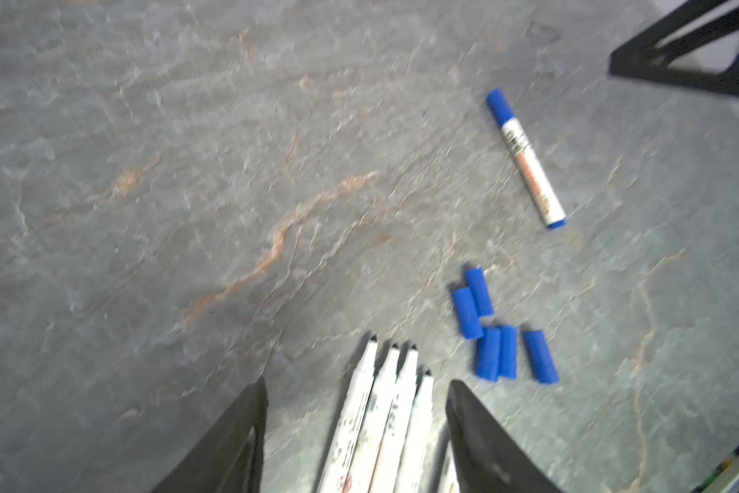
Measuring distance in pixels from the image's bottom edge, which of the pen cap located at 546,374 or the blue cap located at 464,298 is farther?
The blue cap.

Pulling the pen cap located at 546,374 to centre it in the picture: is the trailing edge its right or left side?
Right.

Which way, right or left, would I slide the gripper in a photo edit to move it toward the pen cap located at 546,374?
Right.

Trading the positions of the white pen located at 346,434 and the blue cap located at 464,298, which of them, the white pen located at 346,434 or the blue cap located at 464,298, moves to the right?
The white pen.

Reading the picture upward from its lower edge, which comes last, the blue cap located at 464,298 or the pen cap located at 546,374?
The blue cap.

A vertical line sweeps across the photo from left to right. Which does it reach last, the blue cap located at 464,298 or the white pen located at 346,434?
The blue cap.

